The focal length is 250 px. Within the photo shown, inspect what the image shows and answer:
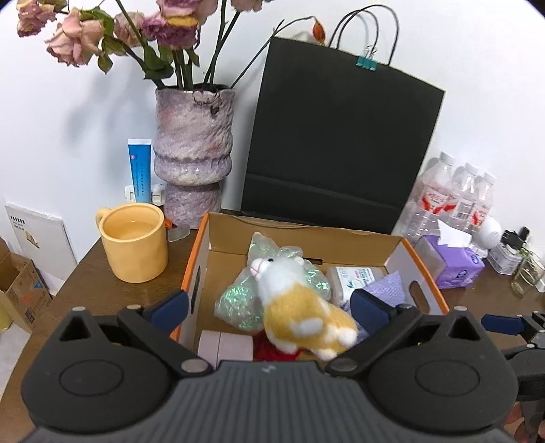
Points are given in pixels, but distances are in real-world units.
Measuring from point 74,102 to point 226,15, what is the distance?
1.325 feet

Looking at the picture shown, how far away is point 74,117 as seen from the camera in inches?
17.06

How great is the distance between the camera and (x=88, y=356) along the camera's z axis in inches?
2.03

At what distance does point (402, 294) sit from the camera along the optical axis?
12.79 inches

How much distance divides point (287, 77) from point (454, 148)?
39.1 centimetres

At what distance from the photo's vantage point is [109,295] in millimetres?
296

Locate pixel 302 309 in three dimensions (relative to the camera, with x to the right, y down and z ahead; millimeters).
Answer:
(30, 71, 218)

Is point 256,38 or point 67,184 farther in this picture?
point 67,184

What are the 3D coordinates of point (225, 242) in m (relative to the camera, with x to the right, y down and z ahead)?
(-0.069, 0.020, 0.392)

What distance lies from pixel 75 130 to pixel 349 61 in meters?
0.609

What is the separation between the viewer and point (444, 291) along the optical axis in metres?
0.408

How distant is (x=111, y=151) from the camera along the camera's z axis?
48.4 cm

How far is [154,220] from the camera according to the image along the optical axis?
1.145 feet

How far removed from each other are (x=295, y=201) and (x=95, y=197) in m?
0.531

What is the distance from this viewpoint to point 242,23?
32.9cm

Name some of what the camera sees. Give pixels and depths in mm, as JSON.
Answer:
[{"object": "cardboard box", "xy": [307, 235], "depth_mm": 390}, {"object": "plush cat", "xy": [300, 300], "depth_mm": 225}, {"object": "shiny green bag", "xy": [237, 303], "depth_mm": 284}]

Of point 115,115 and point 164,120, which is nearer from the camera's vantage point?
point 164,120

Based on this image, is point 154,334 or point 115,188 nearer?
point 154,334
